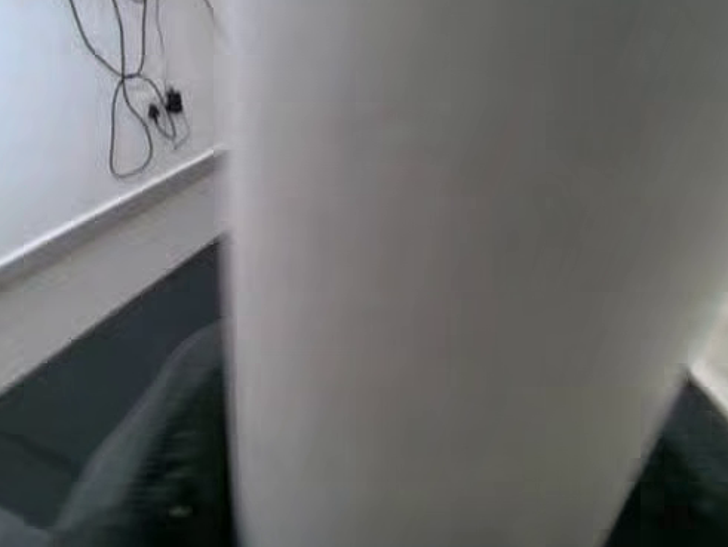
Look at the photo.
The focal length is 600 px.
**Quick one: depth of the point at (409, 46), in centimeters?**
Roughly 4.4 cm.

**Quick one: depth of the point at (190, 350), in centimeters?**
Roughly 7.5 cm.

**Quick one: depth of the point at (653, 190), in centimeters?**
Roughly 4.7 cm.

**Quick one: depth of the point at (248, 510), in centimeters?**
Roughly 6.2 cm.

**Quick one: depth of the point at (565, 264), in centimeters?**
Roughly 4.9 cm.

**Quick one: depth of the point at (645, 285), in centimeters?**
Roughly 5.1 cm.

